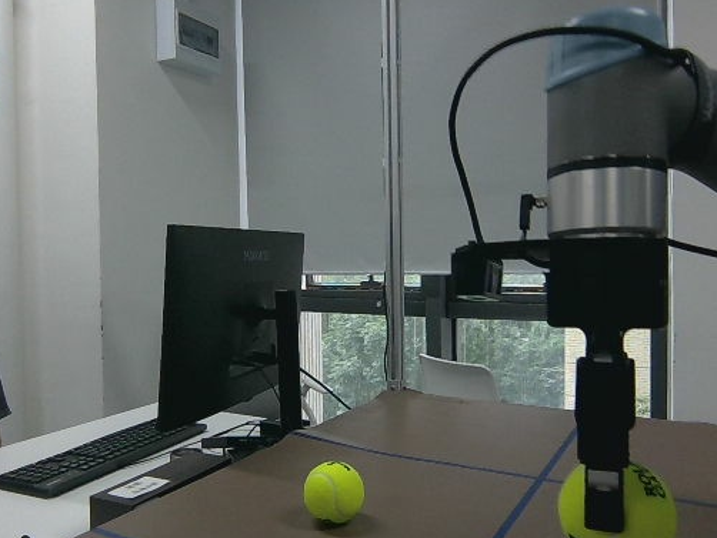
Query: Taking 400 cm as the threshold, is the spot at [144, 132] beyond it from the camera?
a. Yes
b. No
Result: b. No
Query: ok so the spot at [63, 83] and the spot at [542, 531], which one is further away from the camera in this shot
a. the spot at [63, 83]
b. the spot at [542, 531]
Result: a. the spot at [63, 83]
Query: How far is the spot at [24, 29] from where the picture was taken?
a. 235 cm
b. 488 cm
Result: a. 235 cm
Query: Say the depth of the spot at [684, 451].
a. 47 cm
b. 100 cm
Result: b. 100 cm
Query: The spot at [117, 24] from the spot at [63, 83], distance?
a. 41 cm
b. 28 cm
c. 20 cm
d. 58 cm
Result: b. 28 cm
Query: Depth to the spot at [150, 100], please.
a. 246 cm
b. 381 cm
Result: a. 246 cm
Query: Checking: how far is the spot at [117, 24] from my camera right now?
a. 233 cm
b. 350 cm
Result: a. 233 cm
